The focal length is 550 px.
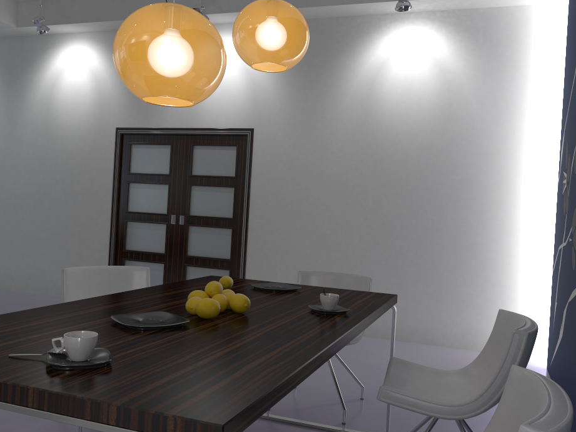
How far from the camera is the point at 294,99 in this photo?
5774 mm

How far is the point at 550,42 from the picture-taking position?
4.93m

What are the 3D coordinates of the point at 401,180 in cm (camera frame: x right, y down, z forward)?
(111, -34, 538)

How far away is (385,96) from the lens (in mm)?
5444

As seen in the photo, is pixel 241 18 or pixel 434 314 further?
pixel 434 314

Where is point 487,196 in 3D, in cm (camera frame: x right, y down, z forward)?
(185, -18, 510)

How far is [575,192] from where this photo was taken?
11.8ft

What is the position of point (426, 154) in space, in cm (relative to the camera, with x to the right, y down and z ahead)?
(133, -59, 530)

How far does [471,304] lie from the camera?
5.14m

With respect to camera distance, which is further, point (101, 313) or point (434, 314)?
point (434, 314)

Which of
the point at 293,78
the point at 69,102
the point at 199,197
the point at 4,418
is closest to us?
the point at 4,418

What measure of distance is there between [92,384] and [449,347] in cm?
449

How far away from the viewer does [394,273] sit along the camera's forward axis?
17.7 ft

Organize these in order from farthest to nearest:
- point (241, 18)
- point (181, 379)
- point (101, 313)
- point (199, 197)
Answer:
point (199, 197)
point (241, 18)
point (101, 313)
point (181, 379)

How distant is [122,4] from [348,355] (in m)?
4.48

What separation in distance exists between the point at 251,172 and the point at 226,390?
476cm

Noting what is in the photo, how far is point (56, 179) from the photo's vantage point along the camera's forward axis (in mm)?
6836

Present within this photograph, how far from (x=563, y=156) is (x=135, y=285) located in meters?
3.38

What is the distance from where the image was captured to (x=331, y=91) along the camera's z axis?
5639 mm

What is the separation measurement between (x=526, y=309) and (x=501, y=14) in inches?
107

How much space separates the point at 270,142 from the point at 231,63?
989mm

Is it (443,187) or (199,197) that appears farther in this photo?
(199,197)

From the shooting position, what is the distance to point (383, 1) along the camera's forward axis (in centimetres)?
516
